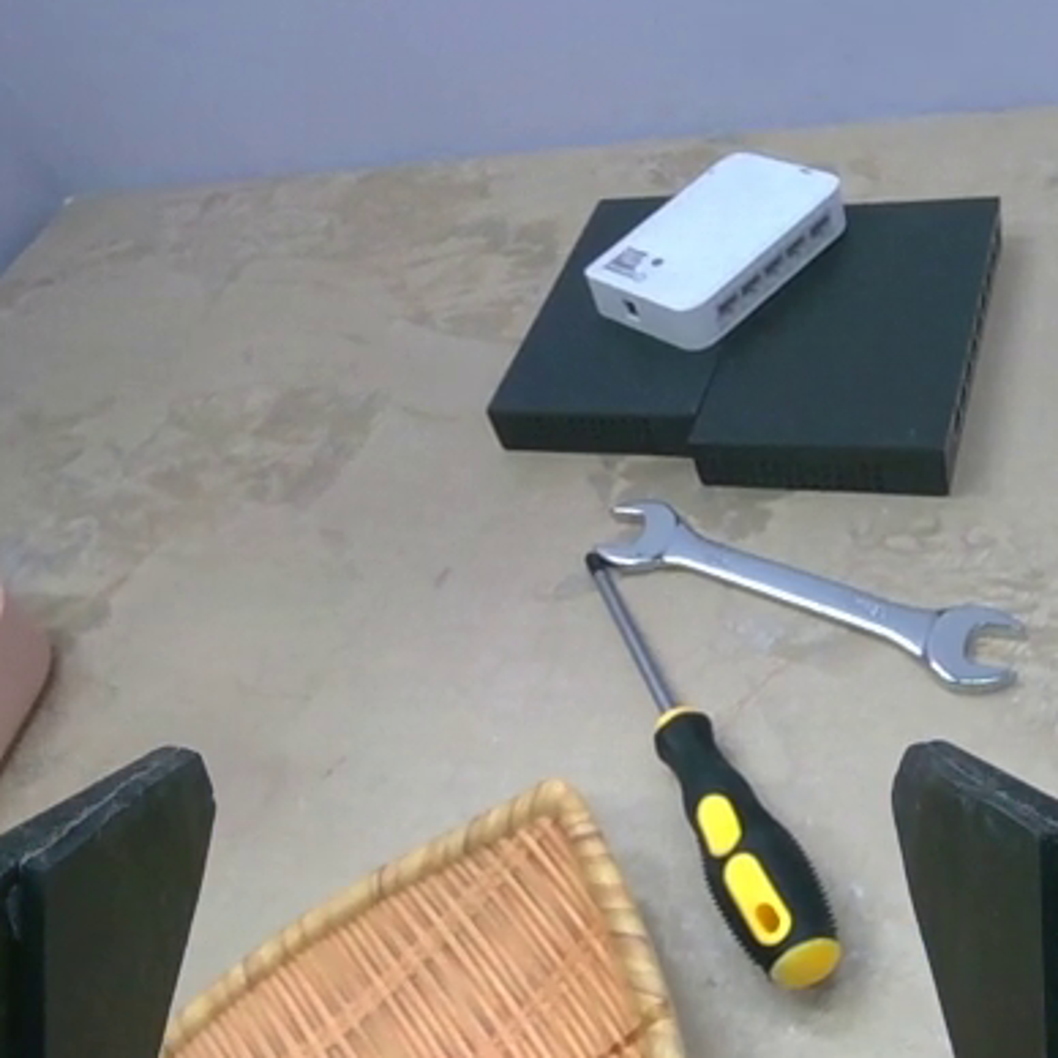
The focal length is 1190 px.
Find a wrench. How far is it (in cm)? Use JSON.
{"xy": [933, 633], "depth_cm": 40.4}
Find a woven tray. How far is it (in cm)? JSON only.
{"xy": [475, 961], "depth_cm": 36.3}
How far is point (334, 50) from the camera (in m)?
0.719
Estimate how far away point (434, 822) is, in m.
0.423
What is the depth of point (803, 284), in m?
0.516
